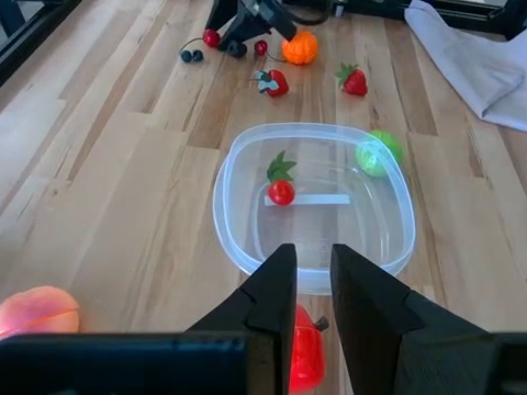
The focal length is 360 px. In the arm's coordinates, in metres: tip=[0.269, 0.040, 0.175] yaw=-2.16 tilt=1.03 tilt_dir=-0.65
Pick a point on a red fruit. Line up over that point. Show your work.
Red fruit: at (306, 353)
Where the gripper would land: (276, 390)
Error right in the picture ≈ 0.018 m
Error up in the picture ≈ 0.018 m
Picture right, in the arm's axes = (cos(yaw), sin(yaw)) = (cos(-2.16), sin(-2.16)) = (-0.556, -0.831)
Picture up, in the arm's axes = (-sin(yaw), cos(yaw)) = (0.831, -0.556)
Move = error right × picture right + error up × picture up = 0.018 × (-0.556, -0.831) + 0.018 × (0.831, -0.556) = (0.005, -0.025) m
Goal = tip + move = (0.269, 0.040) + (0.005, -0.025) = (0.274, 0.015) m
Distance to move = √(0.005² + (-0.025)²) = 0.025 m
Lined up before moving (within 0.02 m)? 0.025 ≥ 0.02, so no
